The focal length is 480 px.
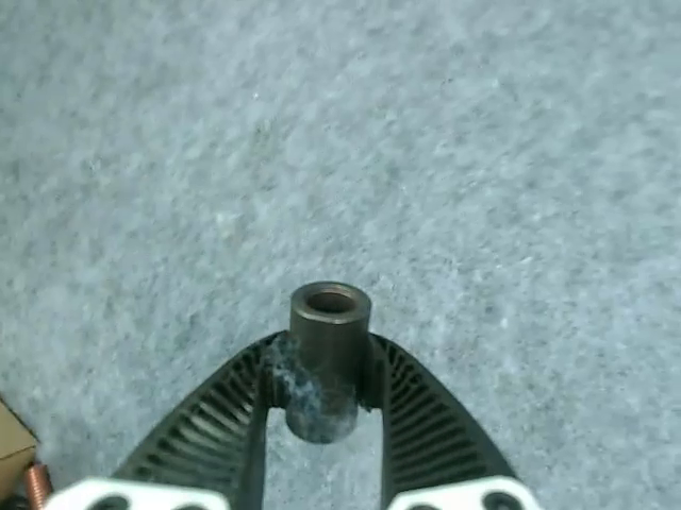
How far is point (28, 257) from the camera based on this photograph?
0.21 m

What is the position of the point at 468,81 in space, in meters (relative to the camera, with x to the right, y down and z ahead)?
(0.038, -0.058, 0.159)

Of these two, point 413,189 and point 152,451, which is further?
point 413,189

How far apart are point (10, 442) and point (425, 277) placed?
18.1cm

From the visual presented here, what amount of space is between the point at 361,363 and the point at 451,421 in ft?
0.09

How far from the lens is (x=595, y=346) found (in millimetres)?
150

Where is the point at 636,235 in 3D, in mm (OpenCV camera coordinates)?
(86, -6, 146)

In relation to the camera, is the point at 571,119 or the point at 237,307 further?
the point at 237,307

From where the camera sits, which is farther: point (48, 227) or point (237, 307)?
point (48, 227)

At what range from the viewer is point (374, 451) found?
0.17 meters

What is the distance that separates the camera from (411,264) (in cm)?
16.5

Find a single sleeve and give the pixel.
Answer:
(331, 308)

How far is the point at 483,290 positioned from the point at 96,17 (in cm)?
19.1

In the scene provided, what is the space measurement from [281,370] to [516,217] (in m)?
0.09

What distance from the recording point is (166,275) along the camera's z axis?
19.1 cm

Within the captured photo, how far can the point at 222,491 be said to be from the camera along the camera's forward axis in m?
0.08

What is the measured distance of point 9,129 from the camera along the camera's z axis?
21.3 centimetres

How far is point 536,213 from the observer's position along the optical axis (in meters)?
0.15
